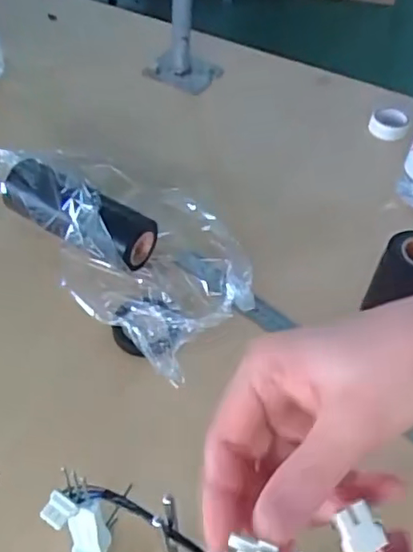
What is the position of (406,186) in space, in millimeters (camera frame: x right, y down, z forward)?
(232, -104, 705)

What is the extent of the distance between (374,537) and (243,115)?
0.738m

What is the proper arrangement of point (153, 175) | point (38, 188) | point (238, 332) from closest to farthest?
point (238, 332) → point (38, 188) → point (153, 175)

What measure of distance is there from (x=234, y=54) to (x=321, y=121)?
16.4 centimetres

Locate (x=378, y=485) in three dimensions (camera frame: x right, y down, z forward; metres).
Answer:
(0.072, 0.088, 0.249)

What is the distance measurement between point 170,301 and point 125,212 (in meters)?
0.100

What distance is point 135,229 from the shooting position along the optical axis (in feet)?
1.880

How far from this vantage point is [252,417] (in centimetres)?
25.3

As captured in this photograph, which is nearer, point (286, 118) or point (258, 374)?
point (258, 374)

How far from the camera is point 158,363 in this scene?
19.51 inches

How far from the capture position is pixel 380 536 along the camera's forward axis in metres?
0.230

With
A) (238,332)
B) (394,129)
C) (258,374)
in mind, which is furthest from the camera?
(394,129)

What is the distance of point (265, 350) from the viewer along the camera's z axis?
0.255m

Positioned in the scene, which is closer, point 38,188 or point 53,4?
point 38,188

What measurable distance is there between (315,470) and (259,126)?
28.61 inches

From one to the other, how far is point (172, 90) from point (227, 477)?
704 millimetres

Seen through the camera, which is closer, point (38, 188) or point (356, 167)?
point (38, 188)

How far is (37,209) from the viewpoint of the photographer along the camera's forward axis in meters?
0.606

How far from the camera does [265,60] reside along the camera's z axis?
89.5cm

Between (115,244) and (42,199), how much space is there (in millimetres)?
98

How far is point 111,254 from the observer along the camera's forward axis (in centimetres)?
56.8

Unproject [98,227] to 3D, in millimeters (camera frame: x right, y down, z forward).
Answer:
(-104, -46, 569)

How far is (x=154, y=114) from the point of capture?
0.868 meters
